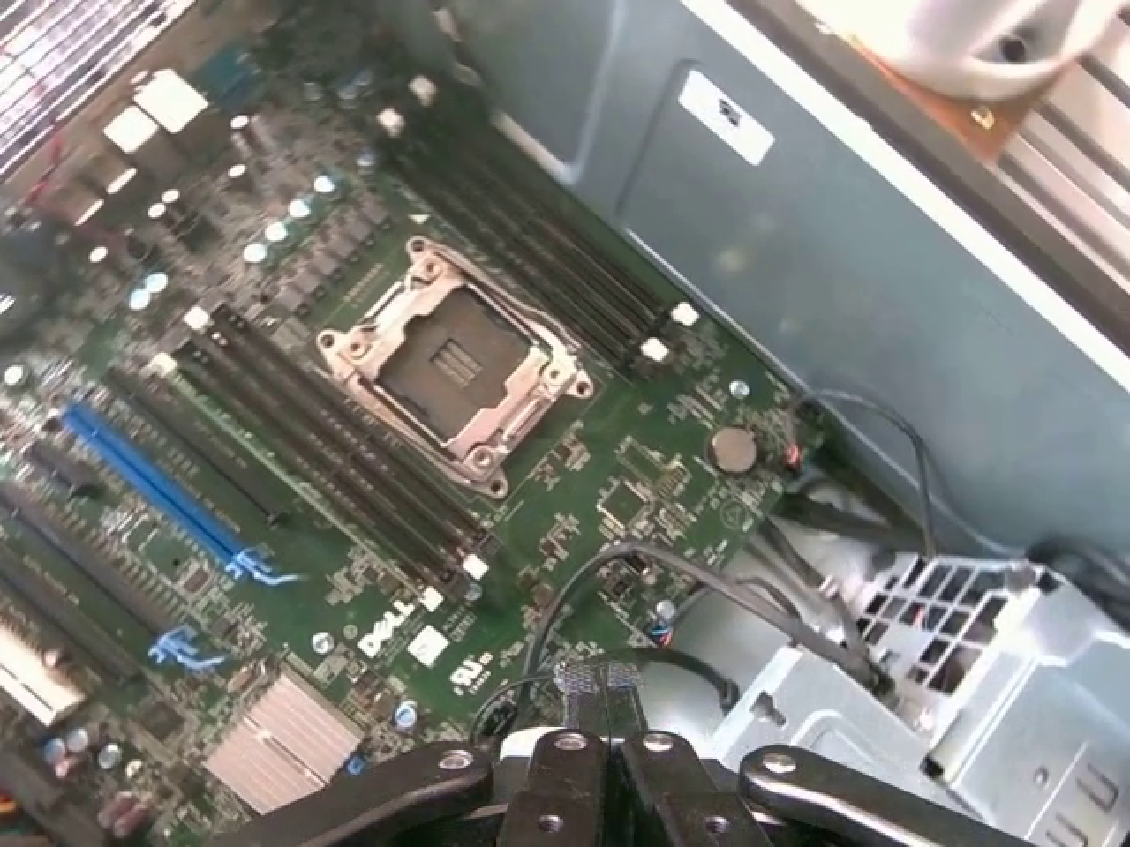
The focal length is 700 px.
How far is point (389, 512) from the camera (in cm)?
28.2
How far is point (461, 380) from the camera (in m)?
0.294
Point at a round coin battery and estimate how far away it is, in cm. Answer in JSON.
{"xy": [733, 447], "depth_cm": 29.8}
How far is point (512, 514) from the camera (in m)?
0.291
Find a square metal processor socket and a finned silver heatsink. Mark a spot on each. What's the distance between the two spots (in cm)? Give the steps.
Square metal processor socket: at (451, 362), depth ~ 29.3 cm
Finned silver heatsink: at (283, 742), depth ~ 26.3 cm
Gap in the image plane ~ 15.9 cm
Depth gap = 29.3 - 26.3 = 3.0 cm
Straight-line distance = sqrt(gap in the image plane**2 + depth gap**2) = sqrt(15.9**2 + 3.0**2) = 16.2 cm
